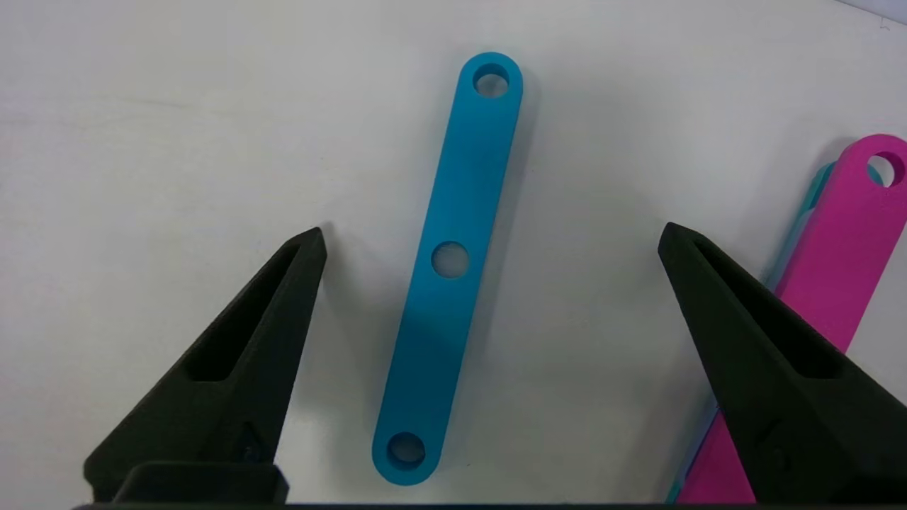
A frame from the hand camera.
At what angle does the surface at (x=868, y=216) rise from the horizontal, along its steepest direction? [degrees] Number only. 1
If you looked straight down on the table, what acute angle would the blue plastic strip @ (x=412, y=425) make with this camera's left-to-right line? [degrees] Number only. 77
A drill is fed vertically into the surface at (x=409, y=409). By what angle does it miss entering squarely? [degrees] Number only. 2
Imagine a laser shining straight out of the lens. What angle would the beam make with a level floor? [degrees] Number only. 83
